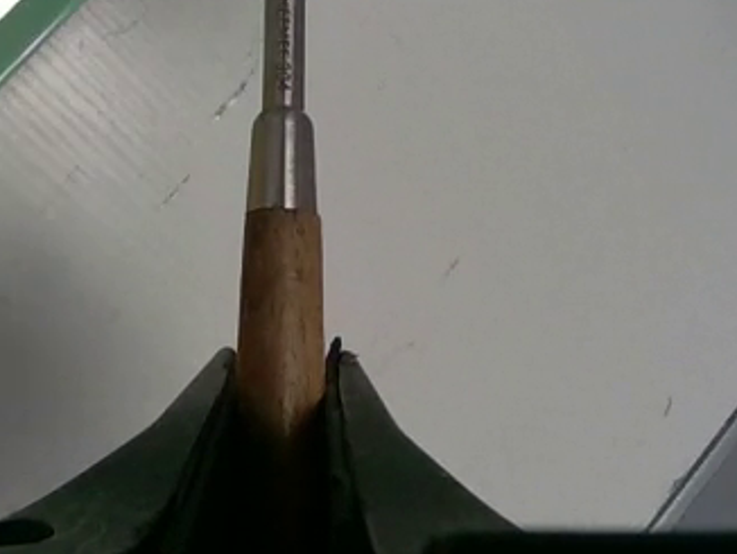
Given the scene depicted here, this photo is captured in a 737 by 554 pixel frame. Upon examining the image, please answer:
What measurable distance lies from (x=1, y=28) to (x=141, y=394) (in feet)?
0.388

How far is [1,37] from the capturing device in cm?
23.2

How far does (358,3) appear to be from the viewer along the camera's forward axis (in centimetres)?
28.7

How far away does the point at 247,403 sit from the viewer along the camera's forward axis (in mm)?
112

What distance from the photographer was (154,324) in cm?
27.8

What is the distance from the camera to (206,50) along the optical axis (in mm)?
266

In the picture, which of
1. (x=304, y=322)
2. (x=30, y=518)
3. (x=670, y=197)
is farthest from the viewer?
(x=670, y=197)

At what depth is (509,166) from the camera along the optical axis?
33.0cm

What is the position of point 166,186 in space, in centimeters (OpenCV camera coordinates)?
(-6.2, -2.8, 26.9)

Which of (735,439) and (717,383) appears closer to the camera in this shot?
(717,383)

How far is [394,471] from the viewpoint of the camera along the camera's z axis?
9.3 cm

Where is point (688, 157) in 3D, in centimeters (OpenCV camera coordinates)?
(13.2, -5.0, 37.3)

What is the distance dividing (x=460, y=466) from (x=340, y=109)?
149 mm

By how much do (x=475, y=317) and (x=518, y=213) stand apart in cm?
4.2

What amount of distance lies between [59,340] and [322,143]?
104mm

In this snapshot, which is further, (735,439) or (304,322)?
(735,439)

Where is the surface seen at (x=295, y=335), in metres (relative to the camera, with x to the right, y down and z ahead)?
(-0.009, 0.007, 0.112)

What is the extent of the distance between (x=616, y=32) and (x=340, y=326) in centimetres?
15.5

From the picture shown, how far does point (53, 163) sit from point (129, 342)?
0.198 ft

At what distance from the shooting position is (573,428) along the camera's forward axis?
0.376m

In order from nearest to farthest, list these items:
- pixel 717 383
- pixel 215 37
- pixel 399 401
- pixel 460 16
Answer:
pixel 215 37 → pixel 460 16 → pixel 399 401 → pixel 717 383

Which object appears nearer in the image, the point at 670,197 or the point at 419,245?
the point at 419,245

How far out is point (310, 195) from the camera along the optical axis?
11.7cm
